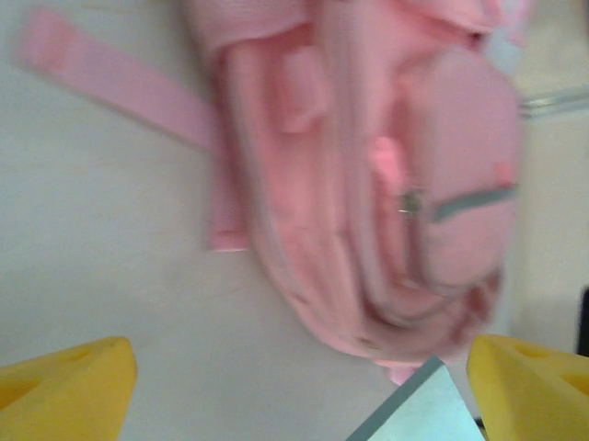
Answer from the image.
If I'm looking through this camera, how far away is point (41,298)?
14.7 cm
I want to know how far point (176,150) is from the camera.
19.1 cm
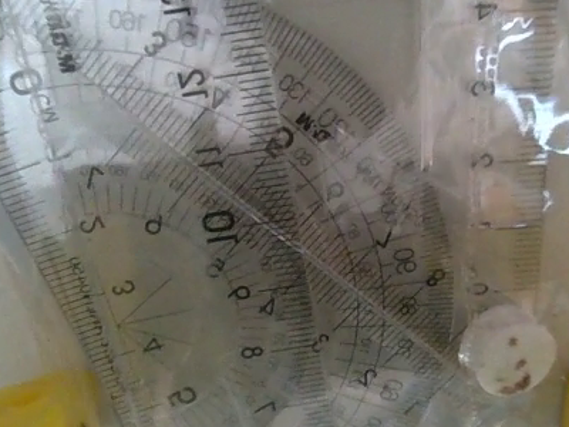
If I'm looking through this camera, how far away is point (541,377)?
7.9 cm
I want to know how far point (434,161) is from the camera.
7.5 cm
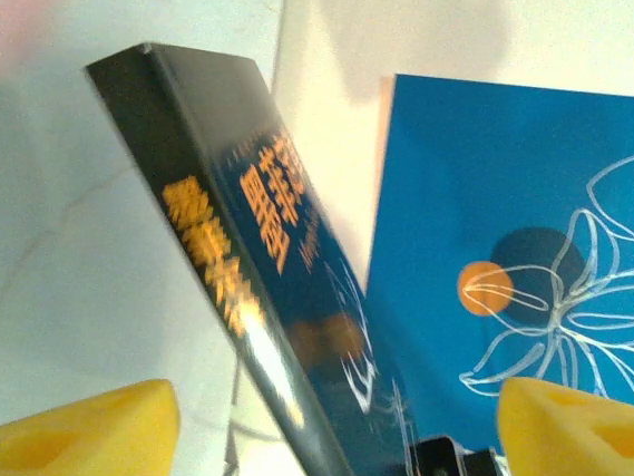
If I'm looking through this camera, how far away is point (314,418)?
11.1 cm
I want to know how far point (45,138) is from the camera.
18.3 cm
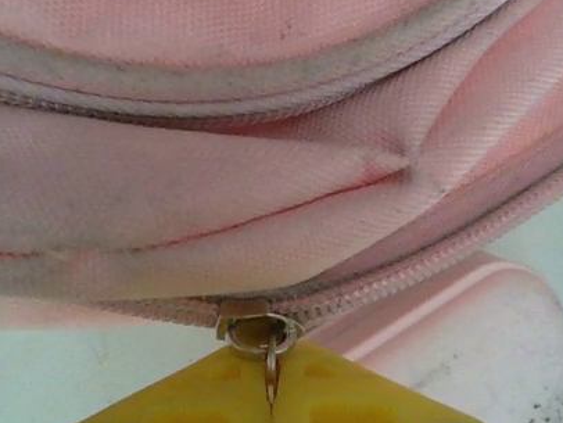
If I'm looking through this camera, how far away is point (94,255)?
8.7 cm
I want to know how far point (144,169) is from the camera.
8.7 cm
